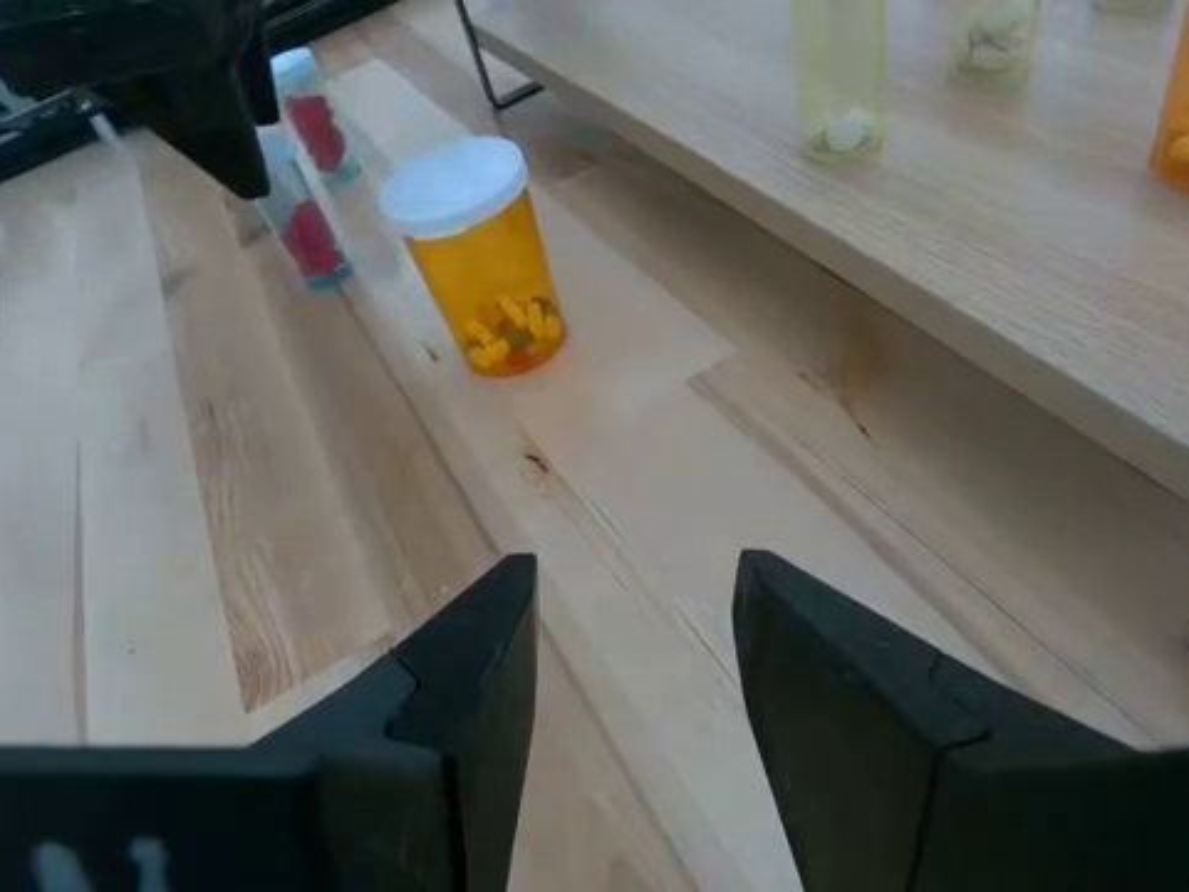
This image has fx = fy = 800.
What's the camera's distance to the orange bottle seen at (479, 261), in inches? roughly 9.7 in
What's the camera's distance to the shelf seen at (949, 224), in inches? roughly 8.0 in
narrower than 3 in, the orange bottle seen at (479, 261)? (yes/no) yes
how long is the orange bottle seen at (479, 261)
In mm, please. roughly 79 mm
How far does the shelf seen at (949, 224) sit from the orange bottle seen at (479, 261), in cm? roughly 13.1 cm
